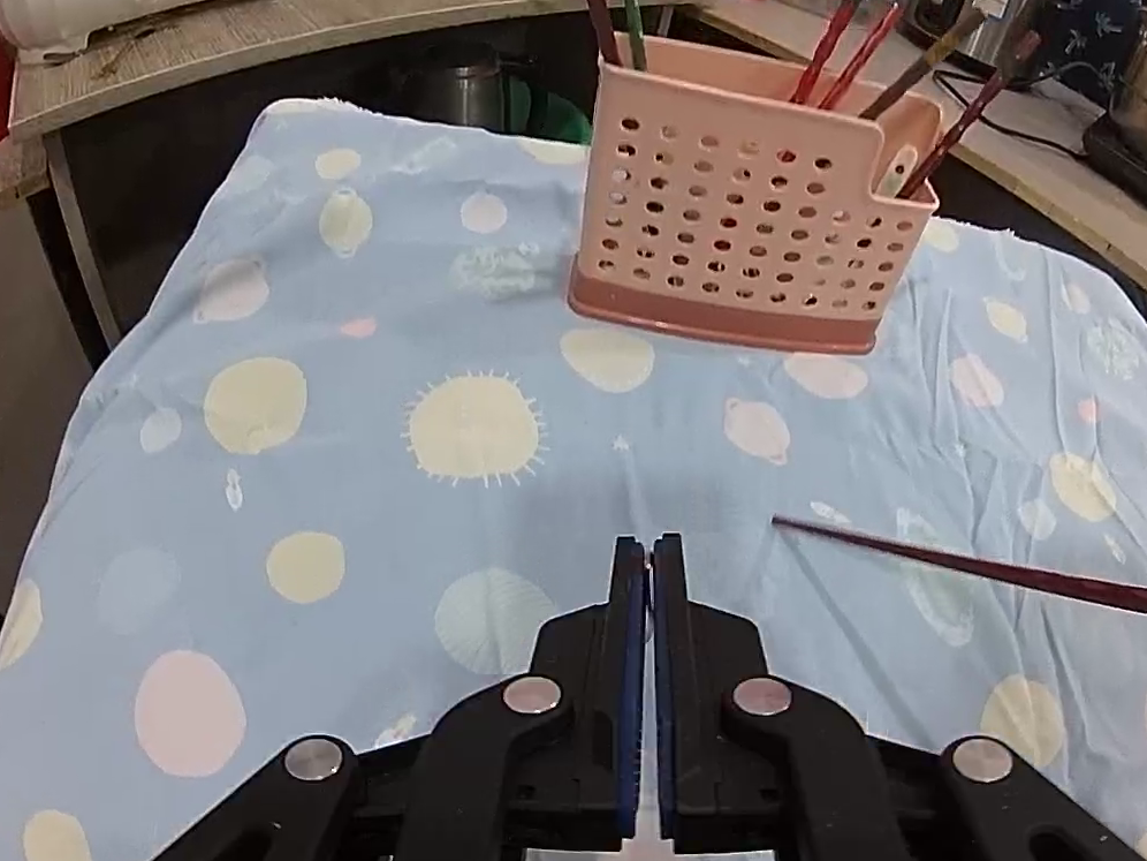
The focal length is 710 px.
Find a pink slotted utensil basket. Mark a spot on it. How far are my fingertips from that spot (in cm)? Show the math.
Where the fingertips would meet: at (647, 556), depth ≈ 13.1 cm
Pink slotted utensil basket: at (734, 218), depth ≈ 35.3 cm
Forward = object depth - fingertip depth = 35.3 - 13.1 = 22.2 cm
Right of the fingertips ≈ 4.3 cm
Down from the fingertips ≈ -11.3 cm
Distance = √(forward² + right² + down²) = √(22.2² + 4.3² + (-11.3)²) = 25.3 cm
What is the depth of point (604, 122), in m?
0.322
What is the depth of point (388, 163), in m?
0.444
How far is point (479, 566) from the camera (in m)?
0.273
